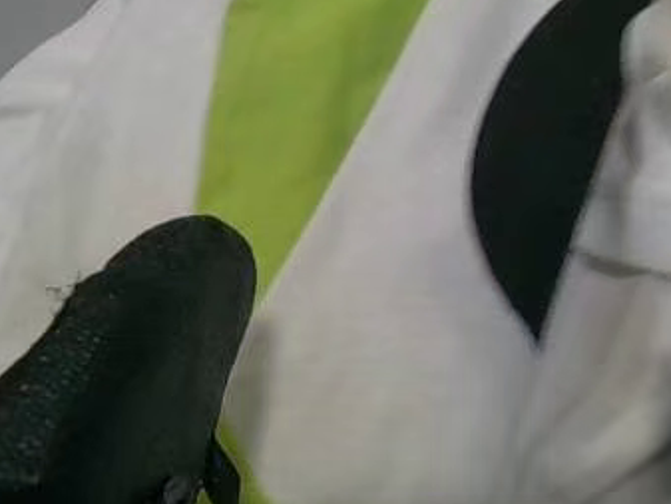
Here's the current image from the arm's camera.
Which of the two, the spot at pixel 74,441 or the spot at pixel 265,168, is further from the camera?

the spot at pixel 265,168

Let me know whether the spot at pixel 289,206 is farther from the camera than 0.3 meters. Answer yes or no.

no

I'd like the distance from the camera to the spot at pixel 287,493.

0.130 meters

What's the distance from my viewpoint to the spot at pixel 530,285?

0.137 meters

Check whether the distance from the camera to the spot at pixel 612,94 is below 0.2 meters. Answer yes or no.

yes

